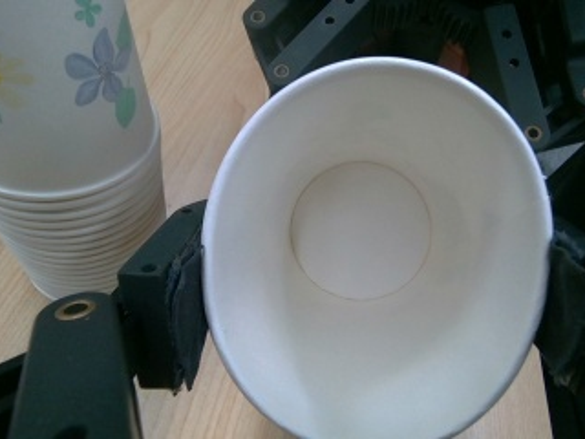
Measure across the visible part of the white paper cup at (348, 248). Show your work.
Physical size: about 7.0 cm
Endpoints: (205, 248), (545, 248)
Size in the image = 545 - 205 = 340 px
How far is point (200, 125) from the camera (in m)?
0.30
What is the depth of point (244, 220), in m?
0.09
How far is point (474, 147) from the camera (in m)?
0.09
